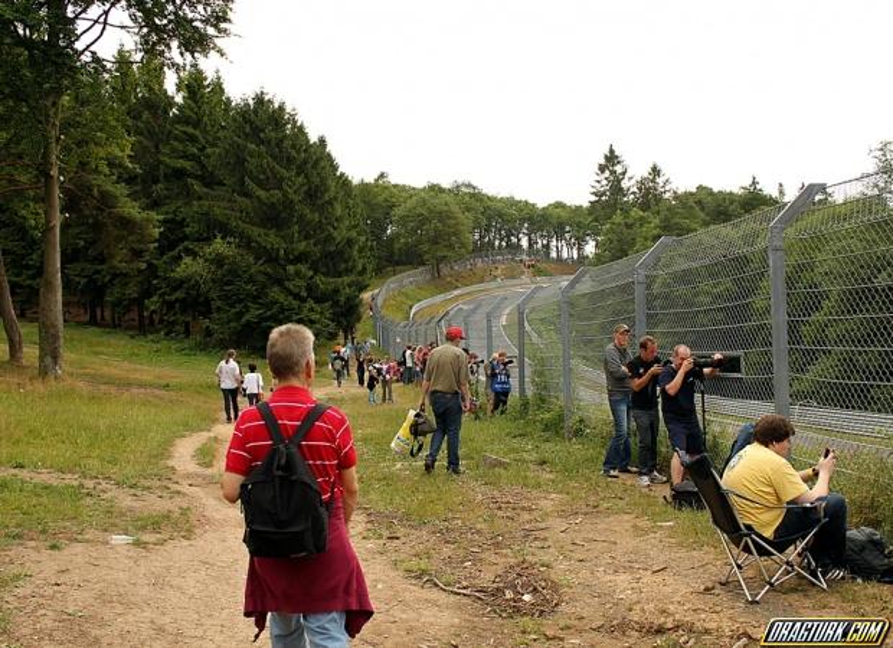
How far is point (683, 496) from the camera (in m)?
7.680
